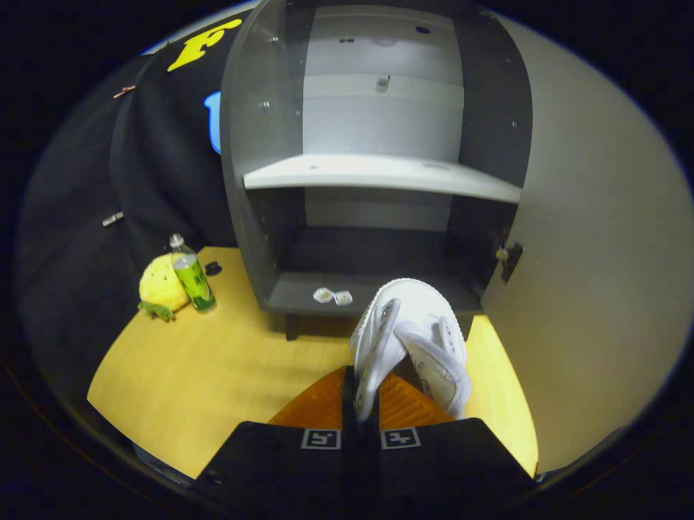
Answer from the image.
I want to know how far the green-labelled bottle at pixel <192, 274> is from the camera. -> Approx. 393 mm
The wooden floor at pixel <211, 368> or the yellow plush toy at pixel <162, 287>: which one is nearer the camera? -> The wooden floor
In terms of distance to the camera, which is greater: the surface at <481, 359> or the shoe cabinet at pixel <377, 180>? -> The surface at <481, 359>
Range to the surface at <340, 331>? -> Approx. 412 mm
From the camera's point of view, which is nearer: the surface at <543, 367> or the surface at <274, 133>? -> The surface at <543, 367>
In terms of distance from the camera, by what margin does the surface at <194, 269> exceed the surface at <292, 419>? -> Approx. 317 mm
